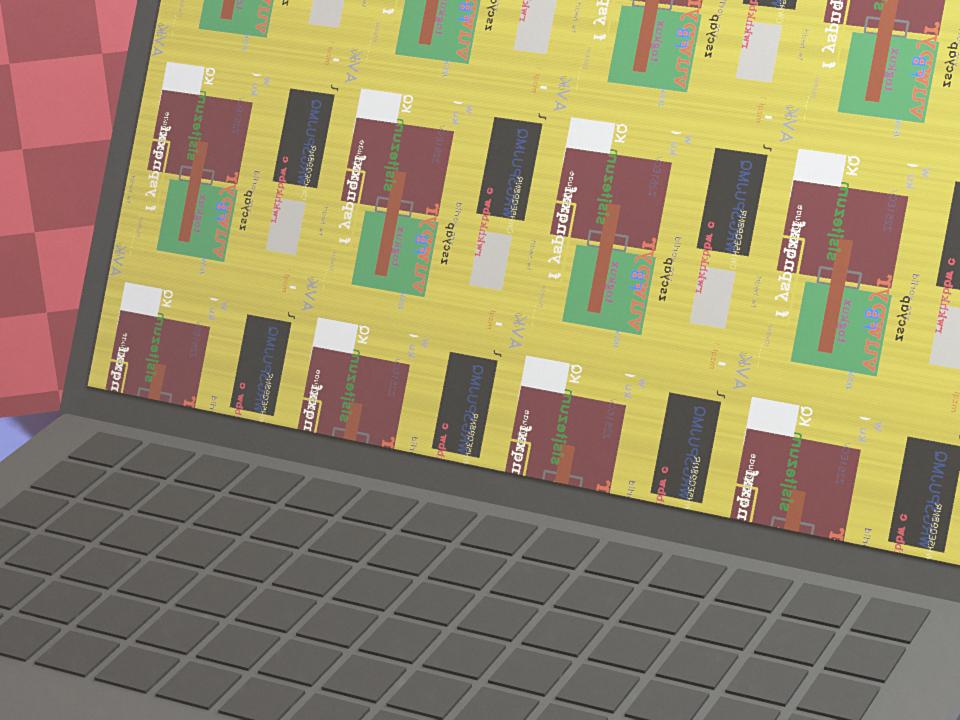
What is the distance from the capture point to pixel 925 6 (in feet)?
2.300

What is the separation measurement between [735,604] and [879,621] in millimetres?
38

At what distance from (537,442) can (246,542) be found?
0.284ft

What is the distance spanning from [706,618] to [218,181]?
0.214m

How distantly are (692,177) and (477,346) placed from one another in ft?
0.261

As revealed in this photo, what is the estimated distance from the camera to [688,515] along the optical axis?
2.354 ft

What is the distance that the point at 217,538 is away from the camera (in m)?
0.733

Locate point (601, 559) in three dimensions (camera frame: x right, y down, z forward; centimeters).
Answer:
(3.3, 5.4, 71.1)

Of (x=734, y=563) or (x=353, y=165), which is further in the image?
(x=353, y=165)

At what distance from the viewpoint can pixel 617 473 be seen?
72.7 centimetres

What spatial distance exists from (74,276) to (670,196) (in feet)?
1.285

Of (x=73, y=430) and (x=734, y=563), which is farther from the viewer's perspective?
(x=73, y=430)

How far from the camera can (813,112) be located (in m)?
0.712

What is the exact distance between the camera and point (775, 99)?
2.352 ft

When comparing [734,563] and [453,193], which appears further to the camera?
[453,193]

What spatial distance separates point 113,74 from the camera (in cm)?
101.8

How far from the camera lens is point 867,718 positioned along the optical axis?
2.100 feet

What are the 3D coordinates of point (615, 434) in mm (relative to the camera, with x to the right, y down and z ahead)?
(38, 21, 728)

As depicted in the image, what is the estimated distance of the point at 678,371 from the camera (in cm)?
72.2

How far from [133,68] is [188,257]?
2.51 inches

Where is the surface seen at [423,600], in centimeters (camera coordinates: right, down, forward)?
(-1.5, 6.4, 69.8)
